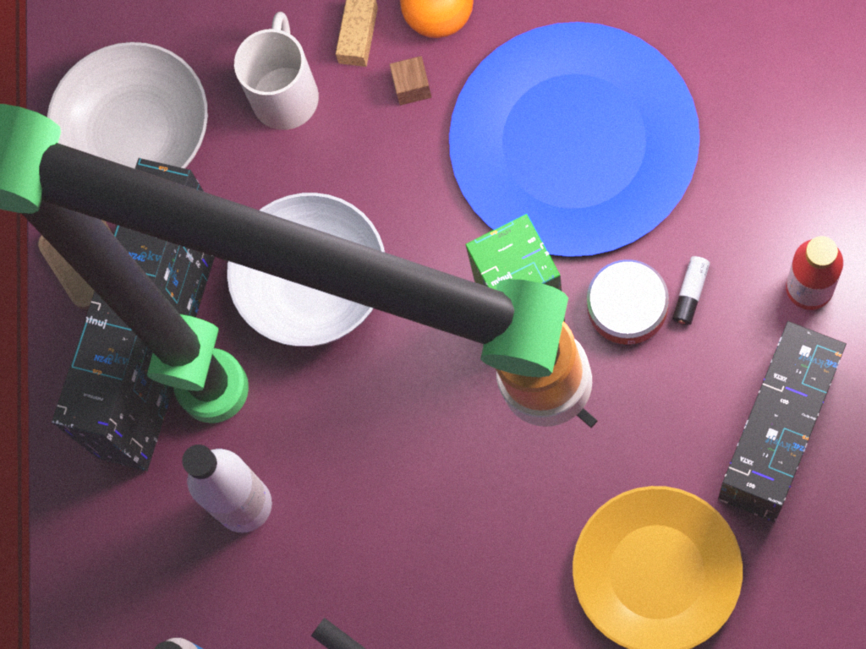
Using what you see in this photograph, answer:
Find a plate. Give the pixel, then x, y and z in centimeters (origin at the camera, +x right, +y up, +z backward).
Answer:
(657,569), at (22.8, -24.9, -197.9)

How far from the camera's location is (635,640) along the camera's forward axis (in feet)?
6.389

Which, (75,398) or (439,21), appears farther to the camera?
(439,21)

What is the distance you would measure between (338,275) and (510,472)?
61.7 cm

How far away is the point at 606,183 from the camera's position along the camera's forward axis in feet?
6.872

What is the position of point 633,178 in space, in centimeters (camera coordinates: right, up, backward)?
(21.6, 15.7, -209.3)

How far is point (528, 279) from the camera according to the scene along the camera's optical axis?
1871 millimetres

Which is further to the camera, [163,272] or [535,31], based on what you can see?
[535,31]

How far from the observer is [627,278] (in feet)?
6.666

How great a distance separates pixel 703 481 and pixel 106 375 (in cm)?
61.5

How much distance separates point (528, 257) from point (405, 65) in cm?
34.7

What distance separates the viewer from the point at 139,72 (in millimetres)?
2168

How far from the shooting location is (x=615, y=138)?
2108 mm

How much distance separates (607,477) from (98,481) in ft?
1.759

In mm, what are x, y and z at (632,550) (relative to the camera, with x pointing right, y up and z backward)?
(203, -230, -1987)

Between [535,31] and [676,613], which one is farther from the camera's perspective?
[535,31]

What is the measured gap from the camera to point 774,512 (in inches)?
76.29

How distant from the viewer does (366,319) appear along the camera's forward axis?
6.833ft

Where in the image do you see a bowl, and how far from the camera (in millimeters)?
(132,106), 2170 millimeters
